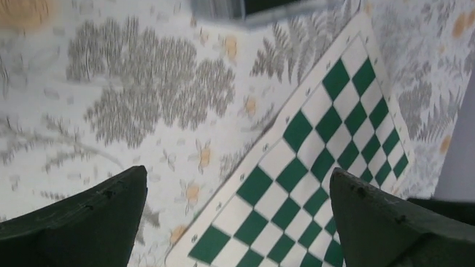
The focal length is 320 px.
Q1. Would lining up on the checkerboard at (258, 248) mean heading right?
A: No
B: Yes
A1. B

Q2. How far is the checkerboard beyond where the jaws currently end, along the gripper axis?
A: 5.0 cm
B: 20.6 cm
C: 2.5 cm
D: 10.2 cm
A2. A

